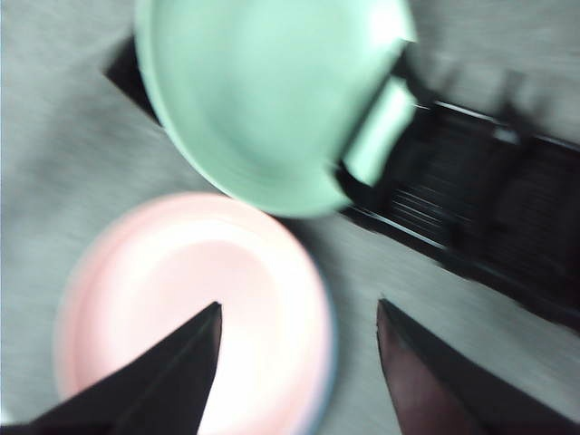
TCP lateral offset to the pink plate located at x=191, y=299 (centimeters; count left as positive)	8.4
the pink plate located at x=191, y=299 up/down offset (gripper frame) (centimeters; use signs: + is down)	10.7
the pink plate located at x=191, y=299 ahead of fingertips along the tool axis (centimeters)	17.5
